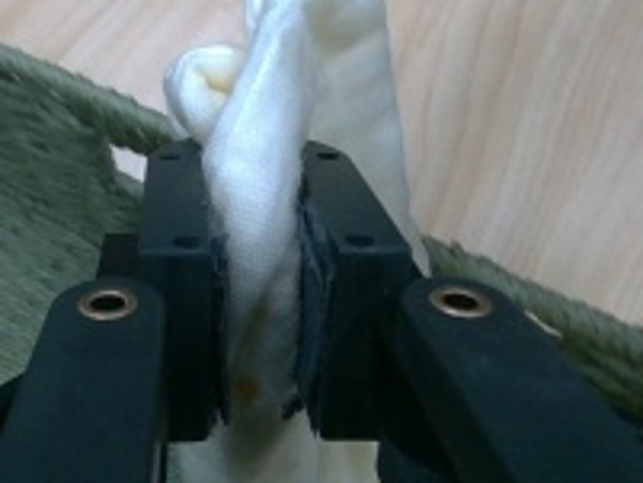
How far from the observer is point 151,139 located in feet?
0.545

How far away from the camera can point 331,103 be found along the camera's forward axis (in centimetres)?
13.0

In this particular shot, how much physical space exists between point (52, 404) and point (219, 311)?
0.104 feet

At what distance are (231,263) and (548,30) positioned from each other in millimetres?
297

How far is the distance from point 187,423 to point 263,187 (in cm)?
3.3

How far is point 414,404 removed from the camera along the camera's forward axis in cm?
7.7

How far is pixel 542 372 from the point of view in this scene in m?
0.069

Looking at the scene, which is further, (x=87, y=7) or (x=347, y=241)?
(x=87, y=7)

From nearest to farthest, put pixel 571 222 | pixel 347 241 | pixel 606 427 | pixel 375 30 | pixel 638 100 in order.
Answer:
1. pixel 606 427
2. pixel 347 241
3. pixel 375 30
4. pixel 571 222
5. pixel 638 100

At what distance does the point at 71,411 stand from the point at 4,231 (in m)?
0.238

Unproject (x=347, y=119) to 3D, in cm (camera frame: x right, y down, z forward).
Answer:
(0.4, -2.3, 13.6)

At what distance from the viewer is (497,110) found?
0.324 metres

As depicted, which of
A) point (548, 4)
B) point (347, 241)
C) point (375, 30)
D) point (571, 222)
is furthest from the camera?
point (548, 4)

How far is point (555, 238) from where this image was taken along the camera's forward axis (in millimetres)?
296

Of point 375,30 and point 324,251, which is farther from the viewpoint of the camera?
point 375,30

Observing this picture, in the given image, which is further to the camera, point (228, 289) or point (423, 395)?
point (228, 289)

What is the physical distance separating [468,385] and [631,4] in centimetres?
34.5

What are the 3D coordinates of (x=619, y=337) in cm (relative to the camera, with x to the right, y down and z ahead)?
(5.8, 1.9, 15.2)

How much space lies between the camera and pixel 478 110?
32.3cm

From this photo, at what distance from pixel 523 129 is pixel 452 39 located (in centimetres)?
5.7

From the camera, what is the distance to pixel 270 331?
0.098 metres

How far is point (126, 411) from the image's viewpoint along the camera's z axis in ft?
0.194

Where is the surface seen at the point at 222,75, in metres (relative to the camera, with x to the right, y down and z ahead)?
(-0.016, -0.027, 0.112)
